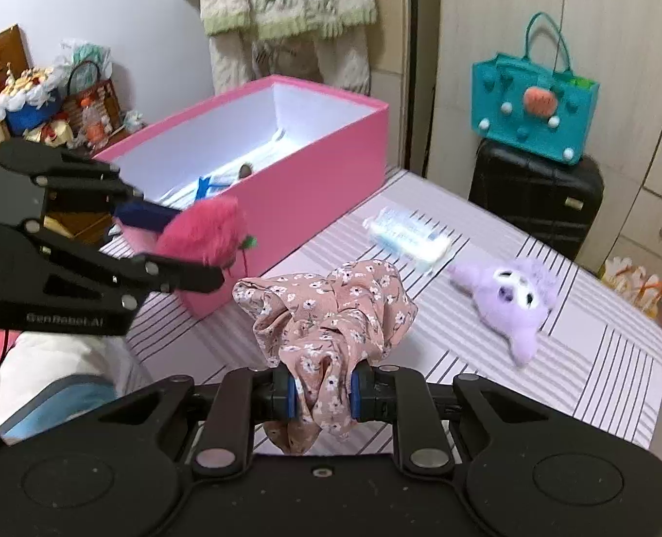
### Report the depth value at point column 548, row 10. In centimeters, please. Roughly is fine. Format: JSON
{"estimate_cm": 61}

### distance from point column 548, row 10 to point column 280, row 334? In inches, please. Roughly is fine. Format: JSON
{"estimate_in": 39}

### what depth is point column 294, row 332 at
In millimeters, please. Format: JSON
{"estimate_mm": 138}

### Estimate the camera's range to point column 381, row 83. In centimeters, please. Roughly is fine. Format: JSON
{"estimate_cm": 119}

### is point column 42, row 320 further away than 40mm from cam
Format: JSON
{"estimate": true}

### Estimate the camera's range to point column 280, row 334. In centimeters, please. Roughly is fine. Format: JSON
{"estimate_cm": 15}

